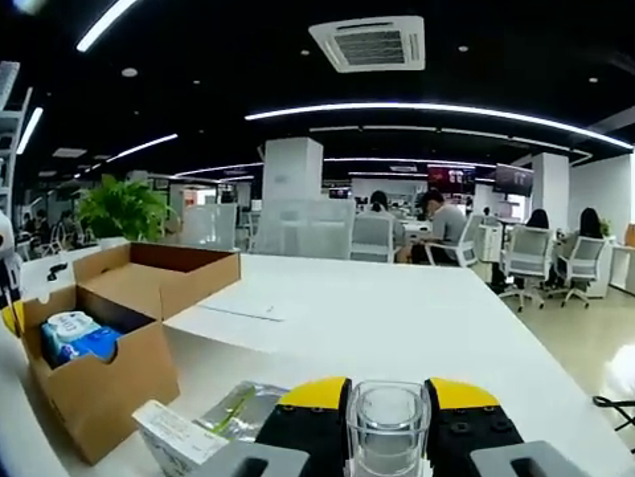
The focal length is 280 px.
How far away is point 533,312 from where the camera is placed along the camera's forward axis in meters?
2.11

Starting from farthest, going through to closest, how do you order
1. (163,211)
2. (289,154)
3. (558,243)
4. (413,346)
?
(289,154)
(558,243)
(163,211)
(413,346)

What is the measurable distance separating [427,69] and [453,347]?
306.9 cm

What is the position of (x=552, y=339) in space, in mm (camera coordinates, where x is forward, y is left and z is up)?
(1523, -1828, -812)

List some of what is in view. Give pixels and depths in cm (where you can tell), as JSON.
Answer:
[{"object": "green-silver packet", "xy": [244, 408], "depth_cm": 24.3}, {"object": "blue packs", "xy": [76, 335]}, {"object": "small clear-capped bottle", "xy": [386, 460]}, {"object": "small white carton", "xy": [179, 440], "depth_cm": 12.5}, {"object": "box", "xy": [105, 380]}]

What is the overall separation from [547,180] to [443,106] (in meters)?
2.59

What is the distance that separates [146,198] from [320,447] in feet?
3.18

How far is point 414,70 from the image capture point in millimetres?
2559

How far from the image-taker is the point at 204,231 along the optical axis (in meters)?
2.04

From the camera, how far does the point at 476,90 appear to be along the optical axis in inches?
104.15

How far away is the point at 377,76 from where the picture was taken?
279.5cm

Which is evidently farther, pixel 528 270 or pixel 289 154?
pixel 289 154

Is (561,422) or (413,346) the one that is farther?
(413,346)

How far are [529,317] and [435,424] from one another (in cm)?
283.7

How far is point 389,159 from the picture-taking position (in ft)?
13.96

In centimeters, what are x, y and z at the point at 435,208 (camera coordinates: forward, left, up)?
(261.0, -117.6, 31.1)

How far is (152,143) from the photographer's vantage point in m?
4.67

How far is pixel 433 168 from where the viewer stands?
10.348 feet
